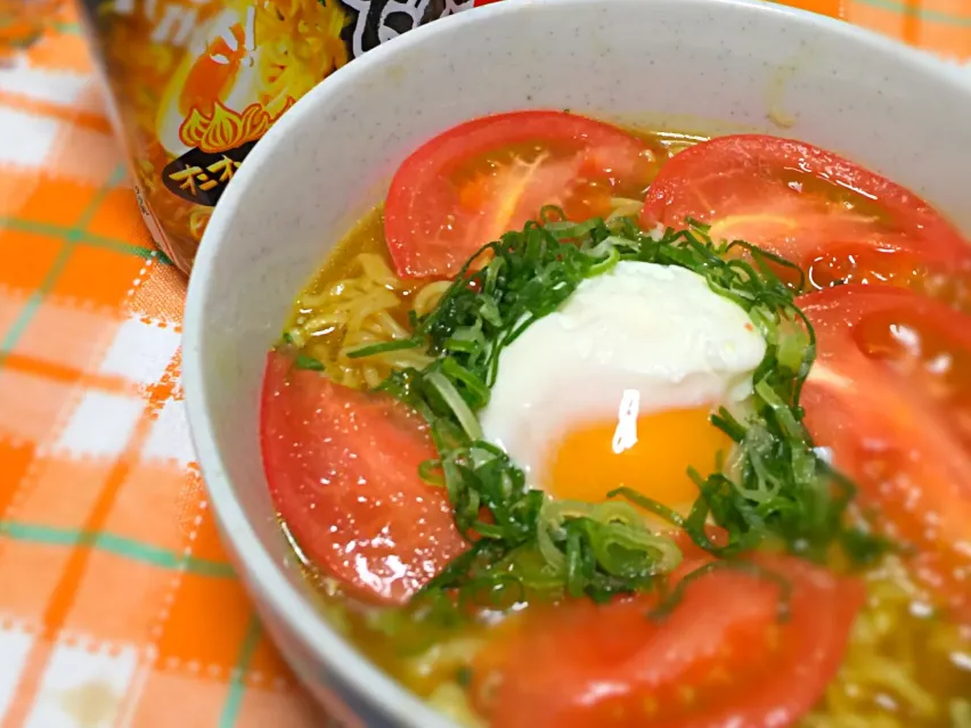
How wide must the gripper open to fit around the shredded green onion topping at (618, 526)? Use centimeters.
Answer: 9.4
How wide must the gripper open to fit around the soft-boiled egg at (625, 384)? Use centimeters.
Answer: 4.3
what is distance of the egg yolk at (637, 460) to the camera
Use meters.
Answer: 0.289
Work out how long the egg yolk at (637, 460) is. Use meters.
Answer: 0.033
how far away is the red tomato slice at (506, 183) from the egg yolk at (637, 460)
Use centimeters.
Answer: 7.0
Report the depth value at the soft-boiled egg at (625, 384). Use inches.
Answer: 11.5
